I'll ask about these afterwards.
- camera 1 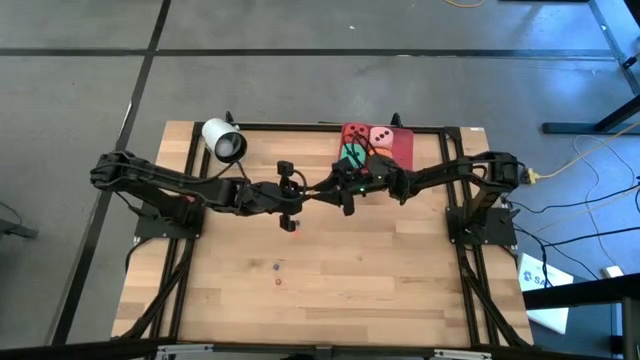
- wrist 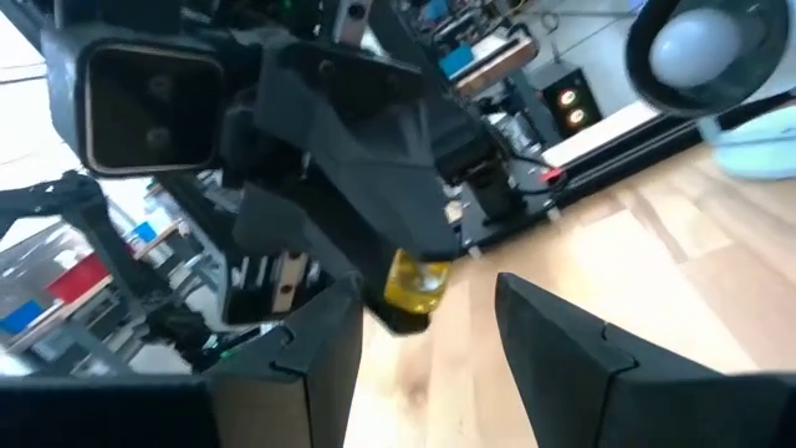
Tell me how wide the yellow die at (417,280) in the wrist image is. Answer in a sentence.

To fit around the yellow die at (417,280) in the wrist image, the fingers should spread 1.5 cm.

